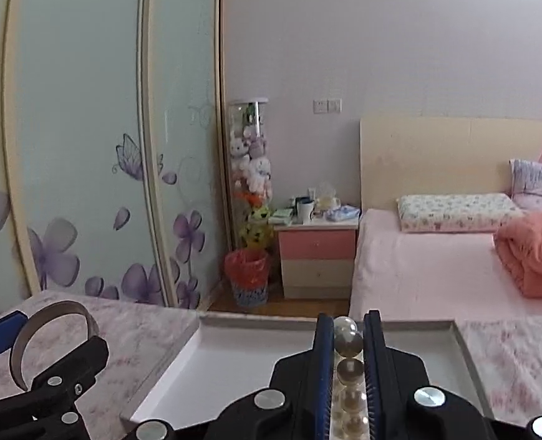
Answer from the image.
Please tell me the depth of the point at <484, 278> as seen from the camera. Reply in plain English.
Along the camera's viewing axis, the point at <484, 278> is 1233 mm out.
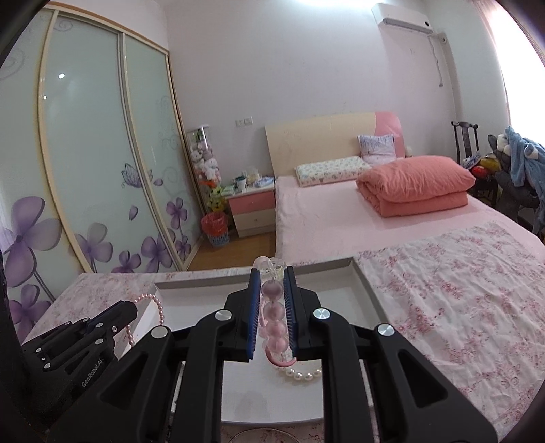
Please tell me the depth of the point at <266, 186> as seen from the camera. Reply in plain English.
Along the camera's viewing axis, the point at <266, 186> is 1945 mm out.
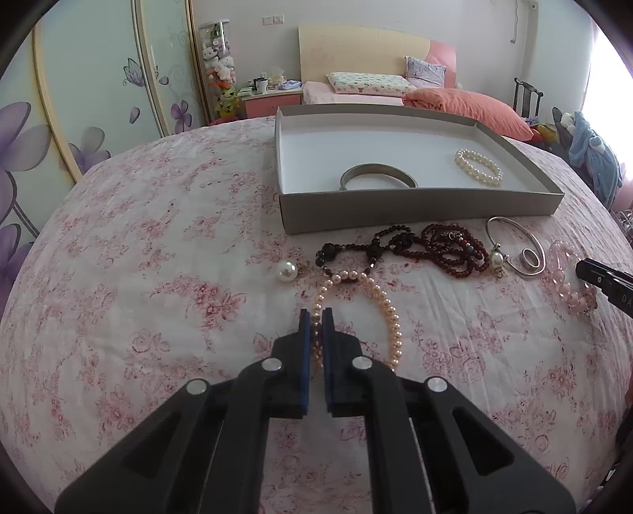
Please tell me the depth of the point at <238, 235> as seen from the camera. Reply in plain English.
Along the camera's viewing axis, the point at <238, 235> is 172 mm out.
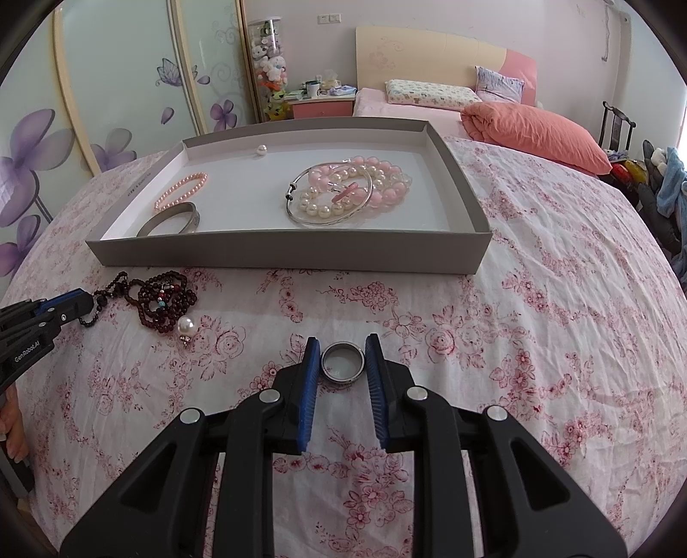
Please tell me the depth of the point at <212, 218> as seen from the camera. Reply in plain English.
Along the camera's viewing axis, the point at <212, 218> is 206 mm out.
